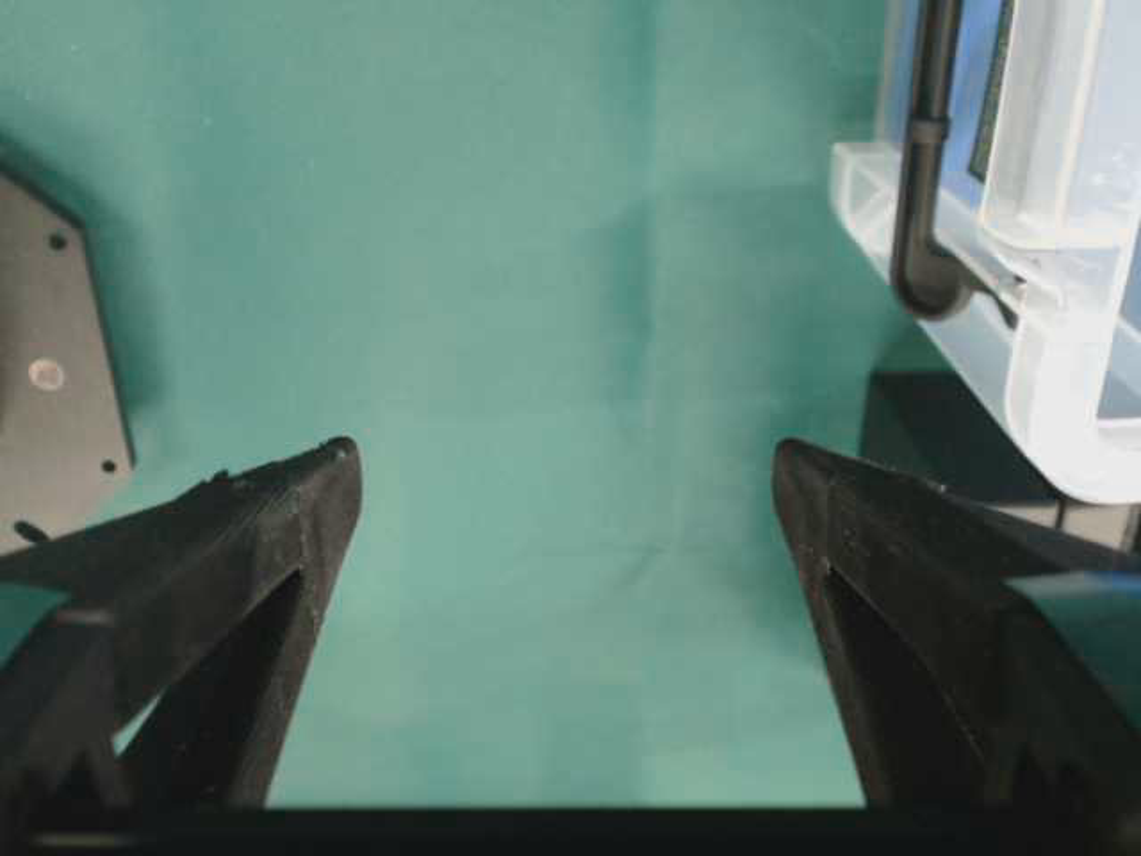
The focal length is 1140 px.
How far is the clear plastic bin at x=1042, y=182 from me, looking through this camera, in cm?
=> 21.0
